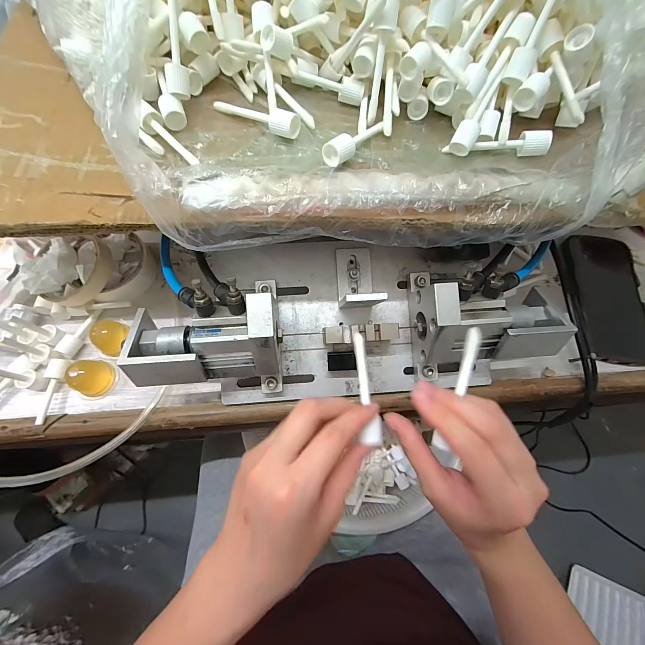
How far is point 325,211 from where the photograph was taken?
0.732 feet

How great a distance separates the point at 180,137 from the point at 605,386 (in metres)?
0.490

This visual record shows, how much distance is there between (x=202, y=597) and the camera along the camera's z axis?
18.9 centimetres

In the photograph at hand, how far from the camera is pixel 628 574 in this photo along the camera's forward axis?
937 mm

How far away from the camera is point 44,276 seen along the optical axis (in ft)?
1.044

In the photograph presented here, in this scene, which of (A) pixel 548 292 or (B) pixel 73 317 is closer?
(B) pixel 73 317

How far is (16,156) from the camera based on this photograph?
254 mm

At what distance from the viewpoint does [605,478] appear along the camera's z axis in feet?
3.568

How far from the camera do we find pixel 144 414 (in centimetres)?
30.6

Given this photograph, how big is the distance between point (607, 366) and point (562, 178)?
0.812 feet

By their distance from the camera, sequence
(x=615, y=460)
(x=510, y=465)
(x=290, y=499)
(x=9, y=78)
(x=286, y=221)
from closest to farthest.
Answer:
1. (x=290, y=499)
2. (x=510, y=465)
3. (x=286, y=221)
4. (x=9, y=78)
5. (x=615, y=460)

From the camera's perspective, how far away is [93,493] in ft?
2.893

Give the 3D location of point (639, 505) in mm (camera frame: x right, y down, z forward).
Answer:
(1029, 595, 1013)

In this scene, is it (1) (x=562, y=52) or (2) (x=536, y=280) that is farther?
(2) (x=536, y=280)

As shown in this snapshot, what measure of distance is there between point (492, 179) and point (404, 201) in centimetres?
7.4

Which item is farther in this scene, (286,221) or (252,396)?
(252,396)

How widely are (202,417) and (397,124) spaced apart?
0.334m

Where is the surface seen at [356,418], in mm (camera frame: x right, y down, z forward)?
(23, 64, 208)

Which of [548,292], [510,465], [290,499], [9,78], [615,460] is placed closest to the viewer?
[290,499]

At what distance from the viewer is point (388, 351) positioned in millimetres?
325

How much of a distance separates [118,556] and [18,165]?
812mm

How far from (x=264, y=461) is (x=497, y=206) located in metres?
0.242

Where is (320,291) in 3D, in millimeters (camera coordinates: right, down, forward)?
(-2, -33, 323)
